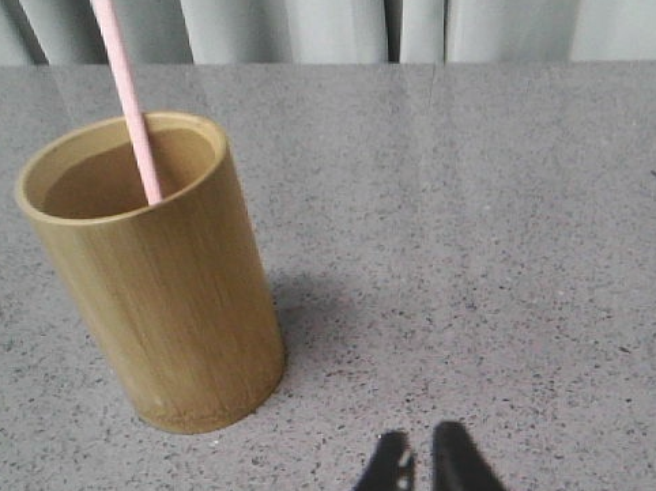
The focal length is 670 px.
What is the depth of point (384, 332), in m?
0.368
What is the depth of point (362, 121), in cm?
54.3
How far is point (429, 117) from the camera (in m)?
0.544
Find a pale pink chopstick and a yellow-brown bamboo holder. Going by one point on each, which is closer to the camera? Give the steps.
Pale pink chopstick: at (132, 112), depth: about 28.3 cm
Yellow-brown bamboo holder: at (164, 279), depth: about 25.7 cm
Compare the depths: 25.7 < 28.3
Closer to the camera: yellow-brown bamboo holder
